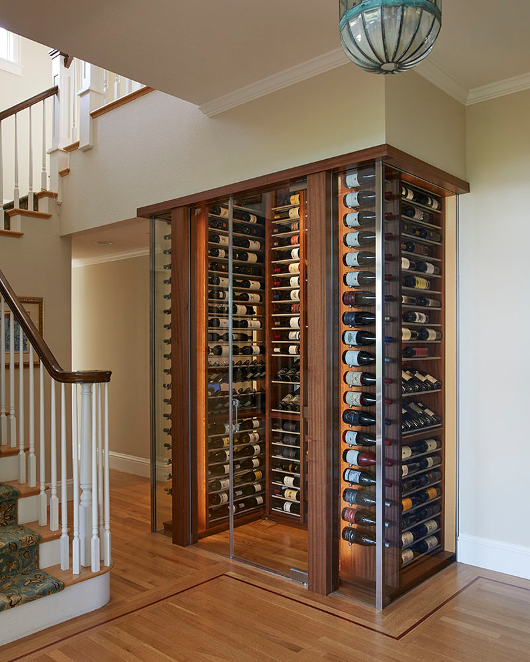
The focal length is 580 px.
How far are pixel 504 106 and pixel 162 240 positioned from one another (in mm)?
2585

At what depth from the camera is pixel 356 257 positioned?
336cm

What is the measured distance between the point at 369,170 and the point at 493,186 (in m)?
1.06

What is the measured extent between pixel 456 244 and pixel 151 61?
227 centimetres

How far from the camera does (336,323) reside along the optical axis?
11.3 ft

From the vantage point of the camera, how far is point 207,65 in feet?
11.3

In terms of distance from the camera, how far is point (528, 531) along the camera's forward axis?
3.64 m

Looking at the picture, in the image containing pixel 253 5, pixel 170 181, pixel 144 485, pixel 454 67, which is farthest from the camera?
pixel 144 485

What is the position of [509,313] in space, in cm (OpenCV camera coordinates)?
(157, -11, 373)

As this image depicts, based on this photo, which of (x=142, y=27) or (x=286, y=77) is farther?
(x=286, y=77)

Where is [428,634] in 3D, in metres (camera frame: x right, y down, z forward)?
(0.83, 1.54, 2.94)

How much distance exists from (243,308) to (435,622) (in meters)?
2.18

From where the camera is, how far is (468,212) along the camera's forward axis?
12.9 ft

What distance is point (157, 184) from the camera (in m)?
4.52

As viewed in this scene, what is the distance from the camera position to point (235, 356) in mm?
4008

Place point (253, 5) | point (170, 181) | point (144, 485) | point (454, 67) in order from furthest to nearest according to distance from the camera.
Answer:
1. point (144, 485)
2. point (170, 181)
3. point (454, 67)
4. point (253, 5)

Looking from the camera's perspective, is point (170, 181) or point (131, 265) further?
point (131, 265)

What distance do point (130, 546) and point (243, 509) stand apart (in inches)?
36.5

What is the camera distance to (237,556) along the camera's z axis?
3988mm

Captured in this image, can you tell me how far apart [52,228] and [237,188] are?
254 cm

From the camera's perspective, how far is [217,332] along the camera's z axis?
410 cm

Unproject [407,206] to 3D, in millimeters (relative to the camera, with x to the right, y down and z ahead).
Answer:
(879, -768, 3562)

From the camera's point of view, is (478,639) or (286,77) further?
(286,77)
